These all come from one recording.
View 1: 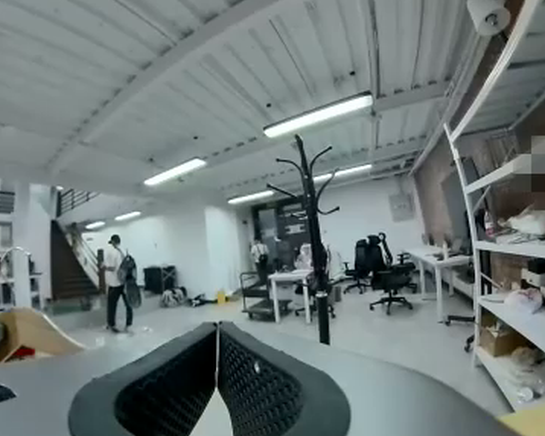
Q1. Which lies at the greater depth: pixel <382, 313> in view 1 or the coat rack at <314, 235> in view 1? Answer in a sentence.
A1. When pixel <382, 313> in view 1 and the coat rack at <314, 235> in view 1 are compared by camera distance, the farther is pixel <382, 313> in view 1.

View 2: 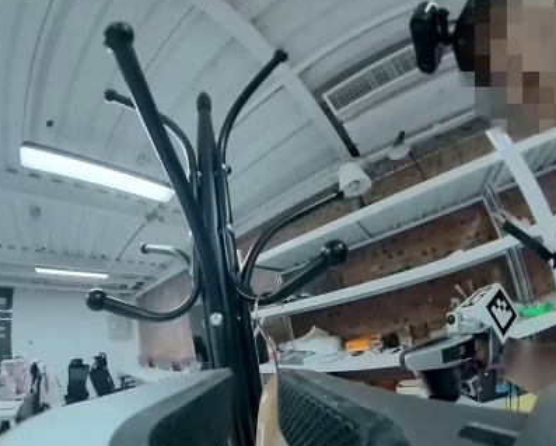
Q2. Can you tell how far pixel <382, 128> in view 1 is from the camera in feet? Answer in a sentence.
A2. In camera coordinates, pixel <382, 128> in view 1 has a depth of 12.3 ft.

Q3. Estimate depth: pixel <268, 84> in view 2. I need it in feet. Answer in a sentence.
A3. The depth at pixel <268, 84> in view 2 is 4.9 ft.

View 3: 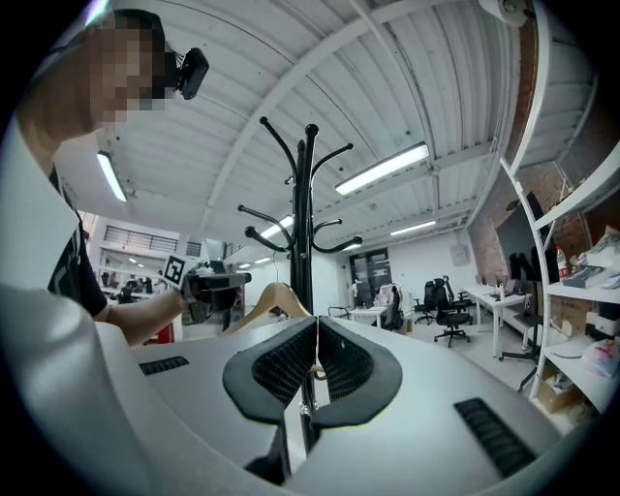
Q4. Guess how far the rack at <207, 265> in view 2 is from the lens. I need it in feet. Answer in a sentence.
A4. The rack at <207, 265> in view 2 sits 0.6 ft from the camera.

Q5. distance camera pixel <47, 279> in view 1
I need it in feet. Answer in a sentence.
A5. The camera is separated from pixel <47, 279> in view 1 by 11.3 ft.

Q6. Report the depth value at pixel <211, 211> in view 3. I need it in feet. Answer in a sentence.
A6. As far as I can tell, pixel <211, 211> in view 3 is 8.3 ft from the camera.

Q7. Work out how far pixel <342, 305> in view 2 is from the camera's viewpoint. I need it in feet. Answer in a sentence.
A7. Pixel <342, 305> in view 2 is at a depth of 5.8 ft.

